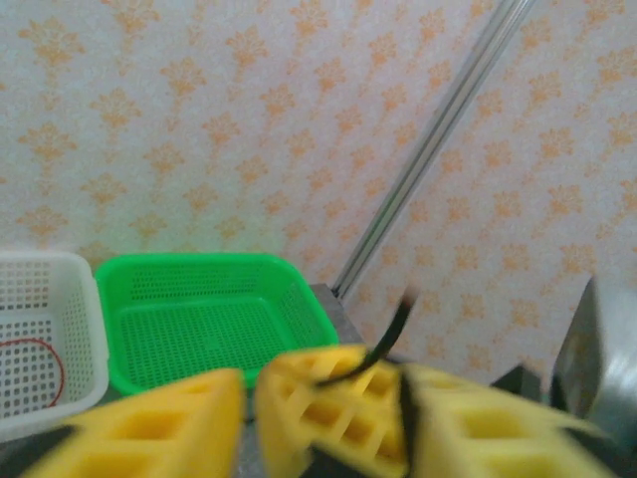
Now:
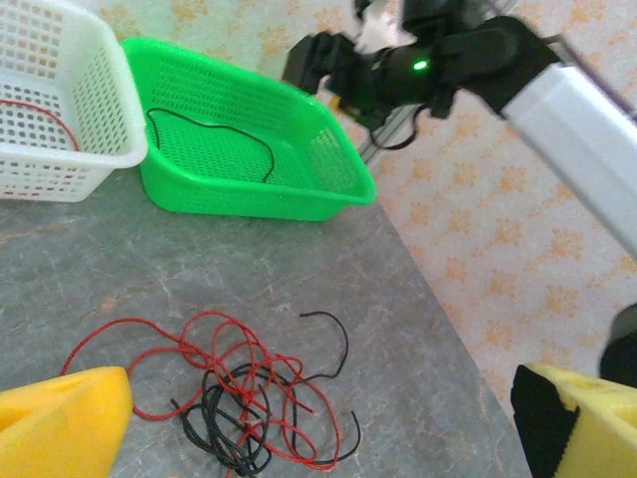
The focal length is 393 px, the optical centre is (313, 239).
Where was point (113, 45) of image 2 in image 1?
[88, 279]
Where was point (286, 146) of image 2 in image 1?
[260, 302]
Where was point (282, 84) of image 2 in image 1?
[246, 255]
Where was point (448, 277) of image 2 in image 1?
hidden
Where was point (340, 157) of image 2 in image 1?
[306, 311]
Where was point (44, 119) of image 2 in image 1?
[36, 348]
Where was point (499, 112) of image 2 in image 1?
moved
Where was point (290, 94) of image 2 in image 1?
[255, 260]
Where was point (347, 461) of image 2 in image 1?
out of view
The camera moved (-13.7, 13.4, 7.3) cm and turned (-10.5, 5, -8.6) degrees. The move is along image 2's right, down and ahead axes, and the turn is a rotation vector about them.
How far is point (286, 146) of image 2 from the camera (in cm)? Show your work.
In image 1: (260, 302)
Lens distortion: small
Without the rotation = (260, 302) rotated by (10.5, -5, 8.6) degrees = (222, 219)
Parallax in y = 219 − 146 = 73 px
Pixels from centre = 219 − 239 = -20 px
Depth = (focal length × move down − pixels from centre × move ahead) ÷ parallax = (393 × 13.4 − (-20) × 7.3) ÷ 73 = (5266.2 − (-146)) ÷ 73 = 5412.2 ÷ 73 = 74.1 cm
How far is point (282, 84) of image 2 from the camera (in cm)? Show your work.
In image 1: (246, 255)
Lens distortion: small
Without the rotation = (246, 255) rotated by (10.5, -5, 8.6) degrees = (213, 169)
Parallax in y = 169 − 84 = 85 px
Pixels from centre = 169 − 239 = -70 px
Depth = (focal length × move down − pixels from centre × move ahead) ÷ parallax = (393 × 13.4 − (-70) × 7.3) ÷ 85 = (5266.2 − (-511)) ÷ 85 = 5777.2 ÷ 85 = 68.0 cm
